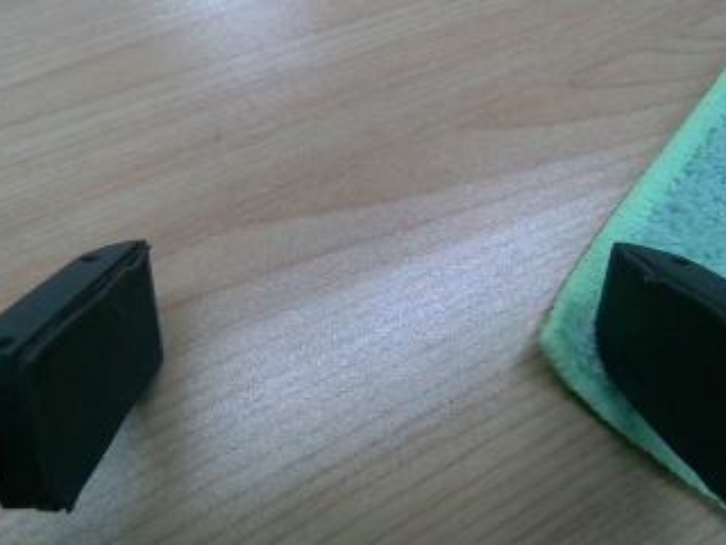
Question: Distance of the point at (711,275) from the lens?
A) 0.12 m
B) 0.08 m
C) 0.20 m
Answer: B

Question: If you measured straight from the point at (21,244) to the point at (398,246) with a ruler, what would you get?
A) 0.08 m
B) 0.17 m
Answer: A

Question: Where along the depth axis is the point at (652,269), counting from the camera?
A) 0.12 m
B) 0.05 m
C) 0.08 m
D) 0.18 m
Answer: C

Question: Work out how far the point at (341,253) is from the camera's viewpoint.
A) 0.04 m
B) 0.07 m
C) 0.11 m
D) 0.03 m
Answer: C

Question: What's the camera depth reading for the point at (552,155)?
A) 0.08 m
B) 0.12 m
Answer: B

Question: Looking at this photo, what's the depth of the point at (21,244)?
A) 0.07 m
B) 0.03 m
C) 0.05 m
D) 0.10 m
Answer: D

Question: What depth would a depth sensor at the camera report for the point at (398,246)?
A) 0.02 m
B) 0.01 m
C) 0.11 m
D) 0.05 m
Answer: C

